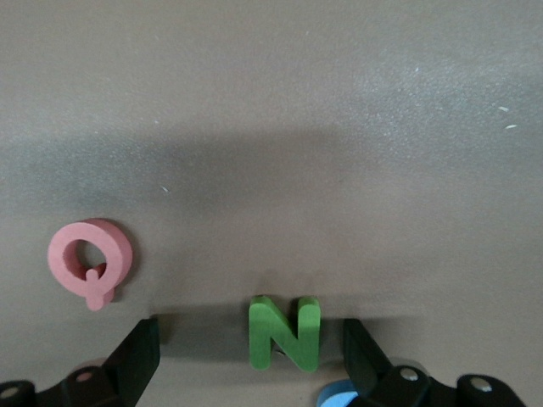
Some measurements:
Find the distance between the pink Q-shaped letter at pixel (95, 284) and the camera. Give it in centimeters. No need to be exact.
~14 centimeters
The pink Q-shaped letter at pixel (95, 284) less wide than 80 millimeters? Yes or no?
Yes
